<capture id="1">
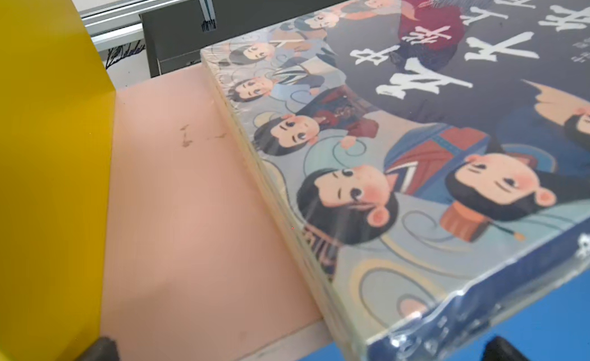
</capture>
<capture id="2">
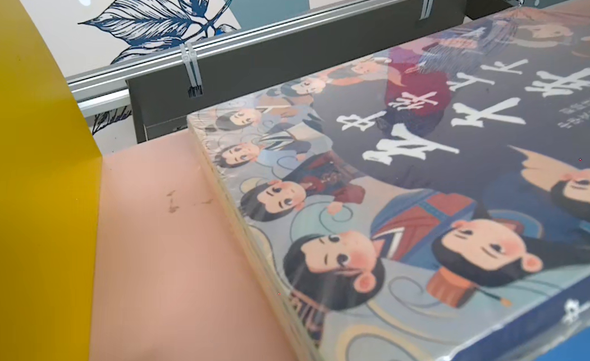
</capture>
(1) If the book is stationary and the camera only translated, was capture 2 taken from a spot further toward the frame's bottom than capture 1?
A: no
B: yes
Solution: A
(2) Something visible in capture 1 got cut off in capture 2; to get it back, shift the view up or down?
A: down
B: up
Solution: A
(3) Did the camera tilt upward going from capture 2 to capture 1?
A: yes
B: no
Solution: B
